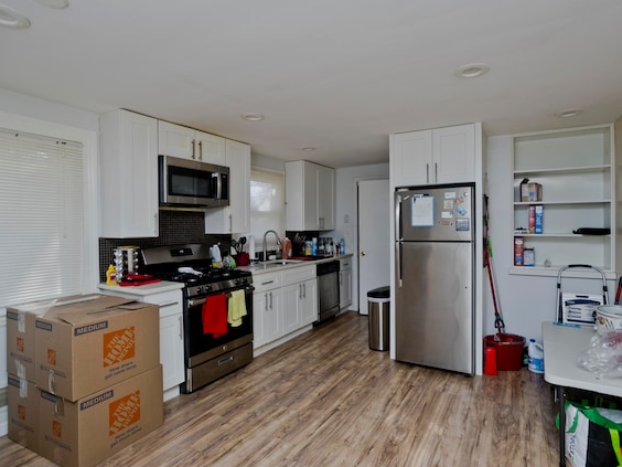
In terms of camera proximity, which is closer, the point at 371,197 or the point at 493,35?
the point at 493,35

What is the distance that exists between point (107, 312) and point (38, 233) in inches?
36.8

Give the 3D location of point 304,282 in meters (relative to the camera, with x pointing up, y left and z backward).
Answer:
(-0.60, 0.07, -4.48)

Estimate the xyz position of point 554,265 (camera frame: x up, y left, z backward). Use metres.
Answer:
(-0.33, -2.51, -3.67)

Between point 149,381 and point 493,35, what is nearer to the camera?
point 493,35

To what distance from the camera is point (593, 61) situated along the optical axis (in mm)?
2001

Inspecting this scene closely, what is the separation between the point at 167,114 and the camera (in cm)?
300

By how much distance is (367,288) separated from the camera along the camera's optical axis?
212 inches

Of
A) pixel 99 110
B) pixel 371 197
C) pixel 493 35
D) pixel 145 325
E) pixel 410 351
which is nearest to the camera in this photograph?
pixel 493 35

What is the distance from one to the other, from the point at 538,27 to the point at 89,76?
8.11ft

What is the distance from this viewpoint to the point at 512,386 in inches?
118

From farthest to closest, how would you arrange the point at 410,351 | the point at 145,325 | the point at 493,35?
the point at 410,351
the point at 145,325
the point at 493,35

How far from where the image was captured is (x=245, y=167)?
402 cm

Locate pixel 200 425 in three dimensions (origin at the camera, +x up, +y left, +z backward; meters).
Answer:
(-1.31, 0.75, -2.51)

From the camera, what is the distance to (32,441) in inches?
91.9

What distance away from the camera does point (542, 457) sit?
206 centimetres

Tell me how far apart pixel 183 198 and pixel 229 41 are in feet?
5.80

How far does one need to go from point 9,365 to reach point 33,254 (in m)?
0.75

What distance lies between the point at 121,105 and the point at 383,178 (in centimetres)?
358

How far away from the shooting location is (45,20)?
5.44 ft

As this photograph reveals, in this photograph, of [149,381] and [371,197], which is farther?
[371,197]

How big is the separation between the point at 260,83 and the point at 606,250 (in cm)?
356

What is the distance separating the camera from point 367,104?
2.73 meters
